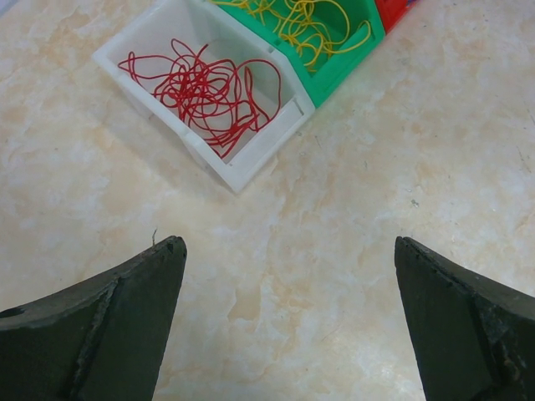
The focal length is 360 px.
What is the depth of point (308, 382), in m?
0.330
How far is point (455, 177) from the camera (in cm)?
38.2
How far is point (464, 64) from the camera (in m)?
0.420
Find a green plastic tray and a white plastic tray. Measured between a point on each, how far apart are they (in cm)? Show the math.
Green plastic tray: at (323, 81), depth ~ 36.7 cm
White plastic tray: at (192, 21), depth ~ 37.6 cm
Offset across the image ~ 15.1 cm
Depth offset = 37.6 - 36.7 = 0.9 cm
Total distance = sqrt(offset across the image**2 + depth offset**2) = sqrt(15.1**2 + 0.9**2) = 15.1 cm
